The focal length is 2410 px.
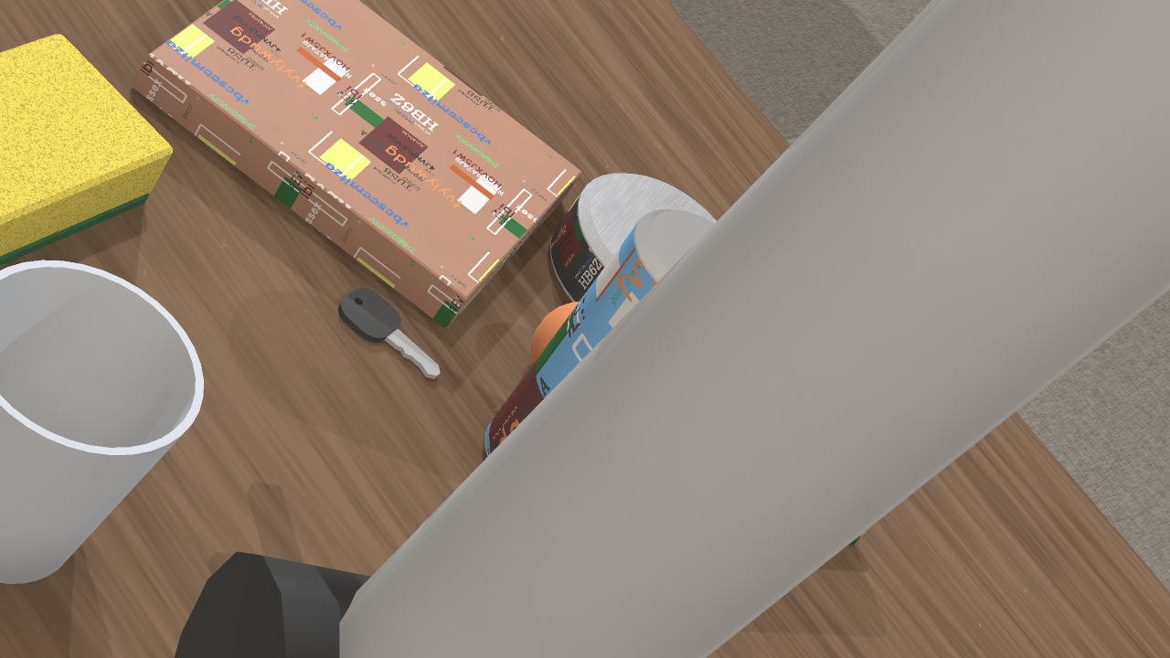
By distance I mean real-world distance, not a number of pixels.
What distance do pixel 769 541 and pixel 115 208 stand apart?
1.577ft

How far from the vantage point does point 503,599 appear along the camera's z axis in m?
0.606

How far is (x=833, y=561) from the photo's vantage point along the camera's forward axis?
1.051 m

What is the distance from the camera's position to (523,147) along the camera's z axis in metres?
1.104

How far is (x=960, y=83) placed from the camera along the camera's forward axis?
470mm

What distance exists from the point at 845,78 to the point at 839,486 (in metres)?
2.286

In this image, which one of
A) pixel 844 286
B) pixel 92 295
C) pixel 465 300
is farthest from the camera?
pixel 465 300

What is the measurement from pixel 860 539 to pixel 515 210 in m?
0.212

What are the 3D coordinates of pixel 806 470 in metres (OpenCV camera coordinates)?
(0.049, 0.031, 0.535)

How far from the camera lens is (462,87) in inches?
43.77

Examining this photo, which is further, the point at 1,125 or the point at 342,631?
the point at 1,125

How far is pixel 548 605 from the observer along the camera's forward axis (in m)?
0.597

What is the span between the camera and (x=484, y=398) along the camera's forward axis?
3.310 feet

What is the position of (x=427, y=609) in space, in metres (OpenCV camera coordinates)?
(-0.041, 0.074, 0.633)

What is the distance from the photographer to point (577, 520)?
22.78 inches

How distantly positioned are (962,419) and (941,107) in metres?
0.078

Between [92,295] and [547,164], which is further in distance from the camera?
[547,164]
